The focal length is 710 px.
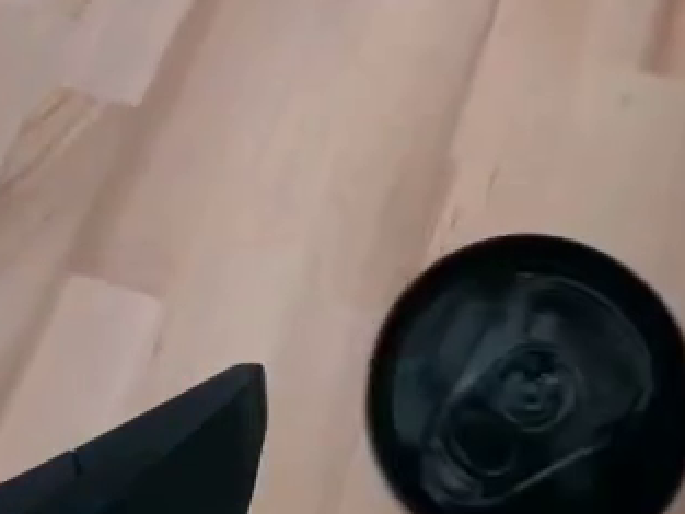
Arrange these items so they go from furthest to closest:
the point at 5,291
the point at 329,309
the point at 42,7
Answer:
the point at 42,7 → the point at 5,291 → the point at 329,309

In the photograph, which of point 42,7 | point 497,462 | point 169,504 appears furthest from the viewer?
point 42,7

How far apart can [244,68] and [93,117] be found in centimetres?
6.9

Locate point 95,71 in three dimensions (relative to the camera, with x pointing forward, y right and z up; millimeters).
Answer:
(337, -110, 84)

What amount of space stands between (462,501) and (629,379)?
0.034 metres

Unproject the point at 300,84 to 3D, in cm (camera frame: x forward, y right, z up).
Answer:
(32.0, -1.7, 7.7)

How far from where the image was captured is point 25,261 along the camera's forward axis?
309 millimetres

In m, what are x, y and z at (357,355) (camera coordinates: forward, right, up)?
(0.275, 0.007, -0.038)

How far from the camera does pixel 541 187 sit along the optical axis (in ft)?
0.944

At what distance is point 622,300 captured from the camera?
115mm

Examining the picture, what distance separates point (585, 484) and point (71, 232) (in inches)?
10.08

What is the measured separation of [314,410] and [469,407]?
0.162 meters

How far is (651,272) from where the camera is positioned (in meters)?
0.269

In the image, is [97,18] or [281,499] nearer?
[281,499]

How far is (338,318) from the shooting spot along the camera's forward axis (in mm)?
281

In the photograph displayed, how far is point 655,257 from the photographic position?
0.271 meters

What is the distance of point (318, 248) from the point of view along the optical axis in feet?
0.960

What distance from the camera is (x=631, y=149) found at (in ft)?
0.945

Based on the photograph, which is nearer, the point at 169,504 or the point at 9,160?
the point at 169,504

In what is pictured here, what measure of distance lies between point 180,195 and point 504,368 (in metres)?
0.220

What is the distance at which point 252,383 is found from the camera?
4.02 inches

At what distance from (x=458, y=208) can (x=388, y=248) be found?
3.3 cm
